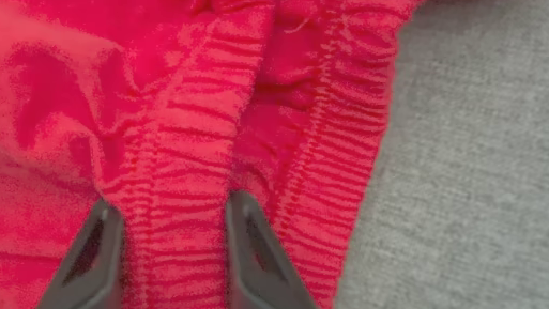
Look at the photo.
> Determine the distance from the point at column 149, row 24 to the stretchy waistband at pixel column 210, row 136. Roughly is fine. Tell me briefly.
Roughly 4 cm.
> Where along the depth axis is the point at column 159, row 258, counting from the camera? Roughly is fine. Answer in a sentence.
The point at column 159, row 258 sits about 10 cm away.
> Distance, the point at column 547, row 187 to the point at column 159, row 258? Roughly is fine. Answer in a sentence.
That's roughly 8 cm.
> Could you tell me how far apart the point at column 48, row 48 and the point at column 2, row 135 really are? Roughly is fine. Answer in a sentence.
I'd say 2 cm.
